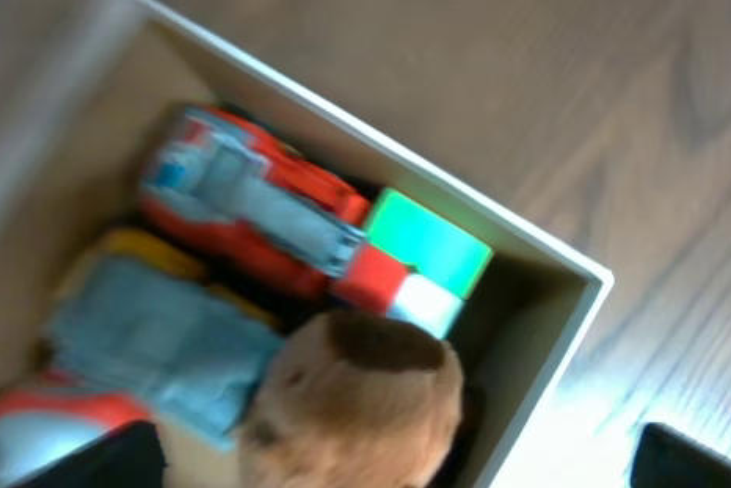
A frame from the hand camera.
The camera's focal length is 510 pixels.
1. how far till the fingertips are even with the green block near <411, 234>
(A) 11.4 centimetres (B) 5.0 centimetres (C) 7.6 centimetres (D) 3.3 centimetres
(A) 11.4 centimetres
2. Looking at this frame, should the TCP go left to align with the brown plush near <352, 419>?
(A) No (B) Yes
(B) Yes
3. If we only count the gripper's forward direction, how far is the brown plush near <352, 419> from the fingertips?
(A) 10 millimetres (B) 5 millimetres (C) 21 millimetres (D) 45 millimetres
(D) 45 millimetres
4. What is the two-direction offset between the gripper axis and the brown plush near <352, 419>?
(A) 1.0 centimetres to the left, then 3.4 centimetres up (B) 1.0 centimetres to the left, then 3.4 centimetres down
(B) 1.0 centimetres to the left, then 3.4 centimetres down
